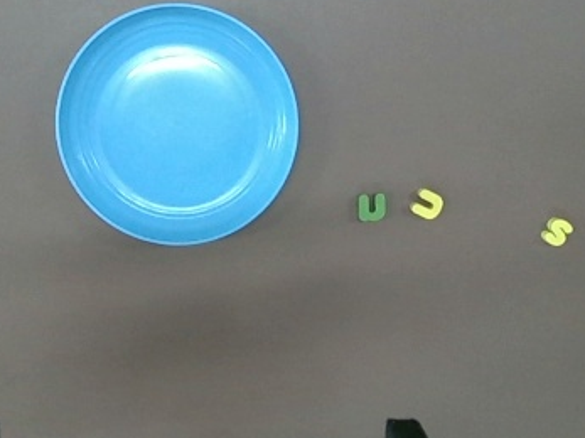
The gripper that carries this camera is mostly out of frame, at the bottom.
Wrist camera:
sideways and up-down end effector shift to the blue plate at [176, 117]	4.1 centimeters left and 8.7 centimeters up
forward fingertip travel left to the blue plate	39.5 centimeters
